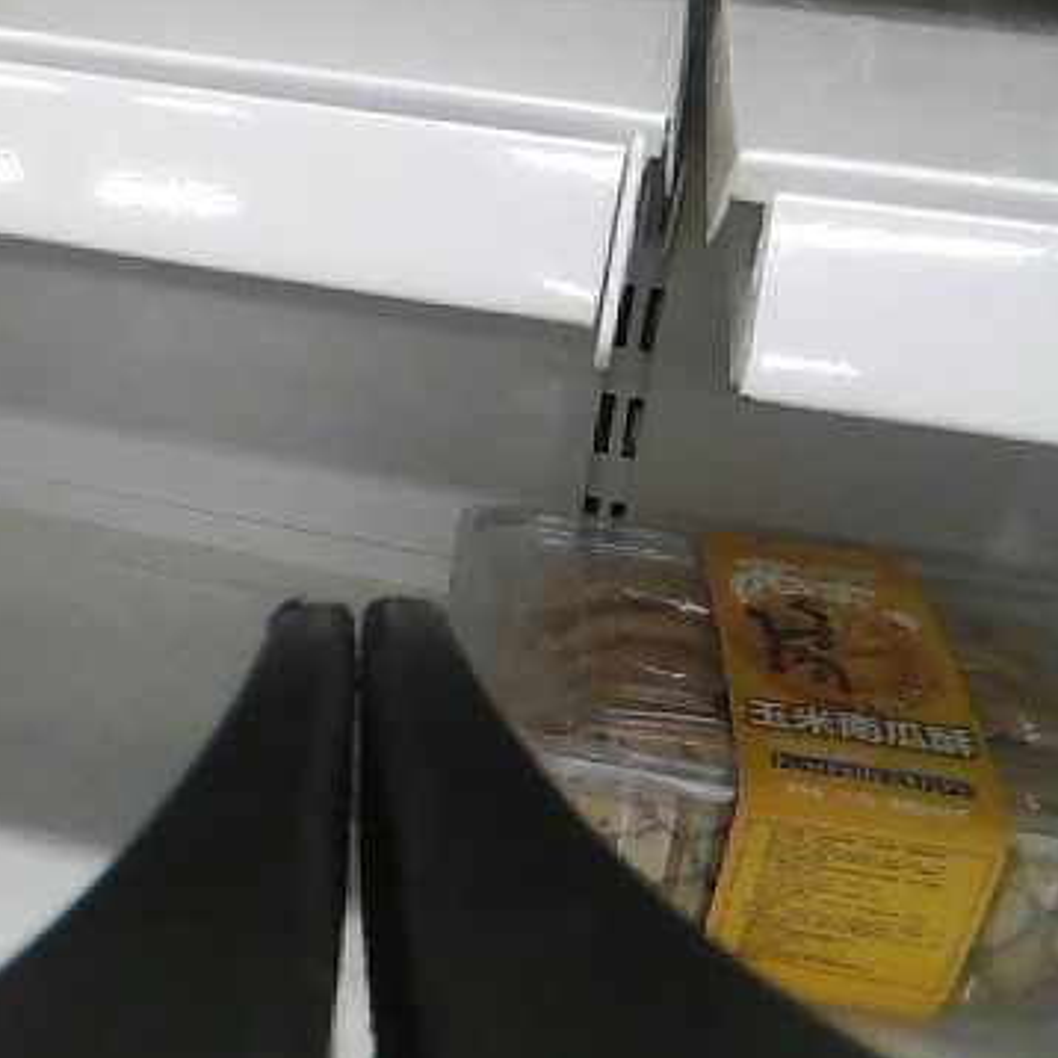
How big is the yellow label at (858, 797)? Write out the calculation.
Actual size: about 15.2 cm
Edges: (858, 554), (858, 1006)
Apparent size = 1006 - 554 = 452 px
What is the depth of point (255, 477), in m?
0.670
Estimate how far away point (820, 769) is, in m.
0.412
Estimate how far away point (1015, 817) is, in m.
0.403
